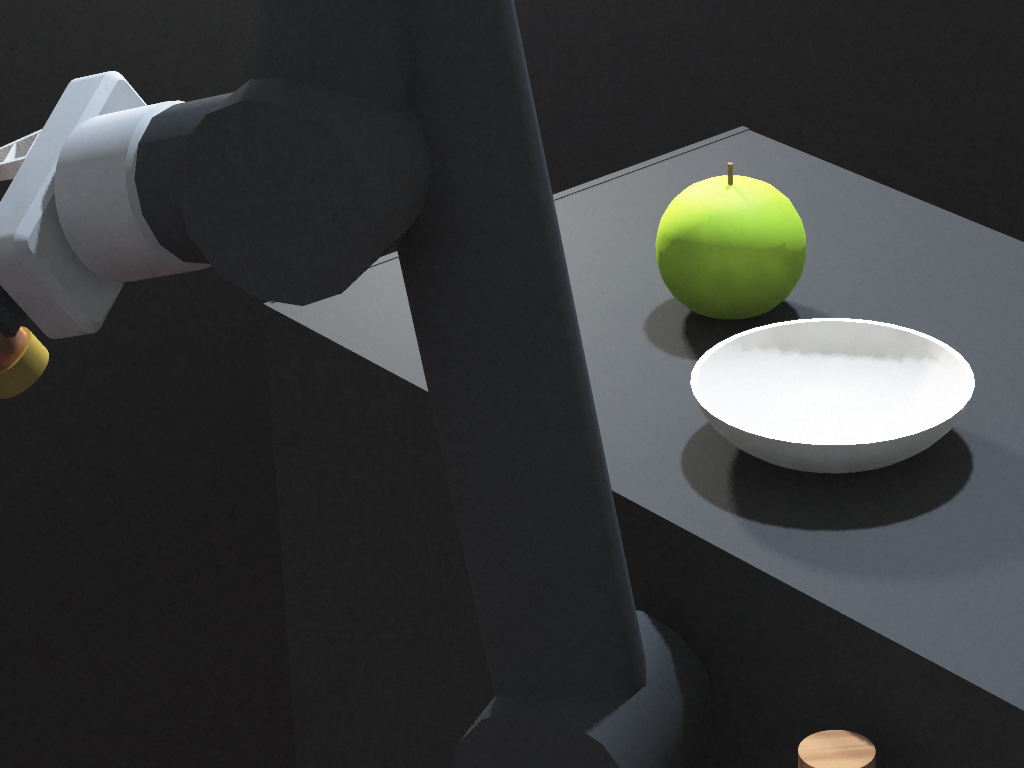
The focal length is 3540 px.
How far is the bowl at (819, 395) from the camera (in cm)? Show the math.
Real size ≈ 11.7 cm
Endpoints: (694, 395), (971, 395)
Apparent size = 971 − 694 = 277 px
Depth = focal length × real size ÷ apparent size = 3540 × 11.7 ÷ 277 = 149.5 cm
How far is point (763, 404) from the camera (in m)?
1.55
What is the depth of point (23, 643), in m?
1.91
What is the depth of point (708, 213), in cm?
160.4
